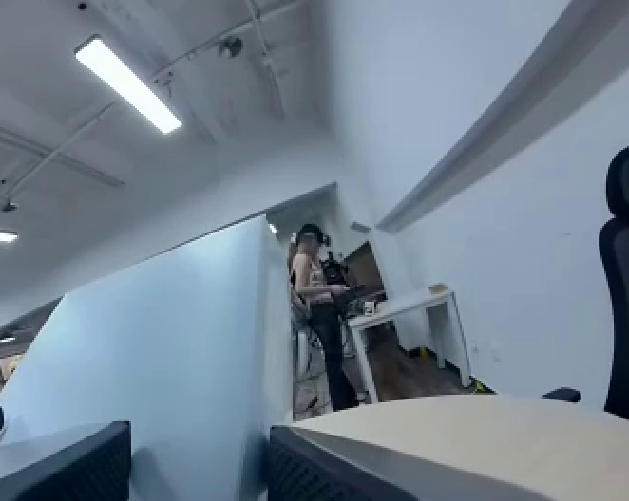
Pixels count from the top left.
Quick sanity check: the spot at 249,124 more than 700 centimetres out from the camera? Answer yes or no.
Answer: No.
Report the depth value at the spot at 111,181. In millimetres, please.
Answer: It's roughly 3384 millimetres from the lens.
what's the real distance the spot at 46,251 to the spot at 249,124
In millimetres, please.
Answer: My estimate is 4042 millimetres.
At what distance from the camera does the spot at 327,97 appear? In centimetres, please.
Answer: Its depth is about 294.1 centimetres.
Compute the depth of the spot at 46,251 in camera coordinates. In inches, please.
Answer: Roughly 137.1 inches from the viewpoint.
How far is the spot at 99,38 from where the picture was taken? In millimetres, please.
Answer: About 1192 millimetres from the camera.
